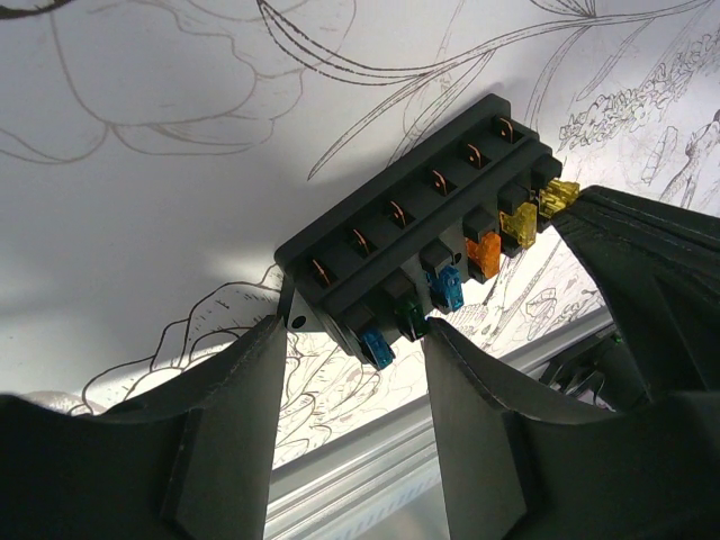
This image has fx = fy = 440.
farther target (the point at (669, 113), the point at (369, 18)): the point at (669, 113)
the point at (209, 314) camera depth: 13cm
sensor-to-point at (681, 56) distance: 22cm
